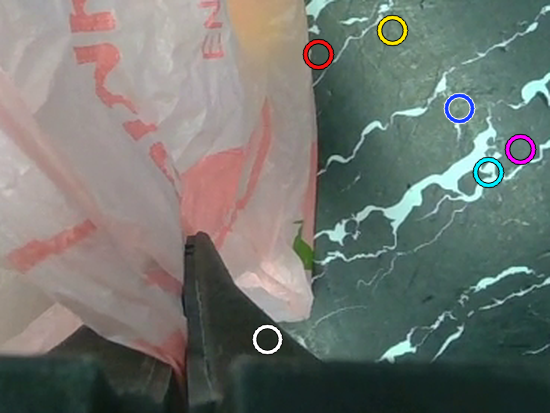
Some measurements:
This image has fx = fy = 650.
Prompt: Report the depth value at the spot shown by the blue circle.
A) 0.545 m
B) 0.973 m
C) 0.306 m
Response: C

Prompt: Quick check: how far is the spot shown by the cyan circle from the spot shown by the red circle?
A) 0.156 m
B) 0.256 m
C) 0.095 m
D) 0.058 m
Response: C

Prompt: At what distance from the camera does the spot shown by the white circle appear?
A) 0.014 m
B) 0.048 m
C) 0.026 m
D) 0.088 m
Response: D

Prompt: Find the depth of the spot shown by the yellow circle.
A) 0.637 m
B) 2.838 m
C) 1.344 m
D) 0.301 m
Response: D

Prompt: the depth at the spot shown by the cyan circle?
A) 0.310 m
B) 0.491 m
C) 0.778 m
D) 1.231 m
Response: A

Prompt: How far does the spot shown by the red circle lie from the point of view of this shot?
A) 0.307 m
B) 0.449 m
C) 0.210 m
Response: A

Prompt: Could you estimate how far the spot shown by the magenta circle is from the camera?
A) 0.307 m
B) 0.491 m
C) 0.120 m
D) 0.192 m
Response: A

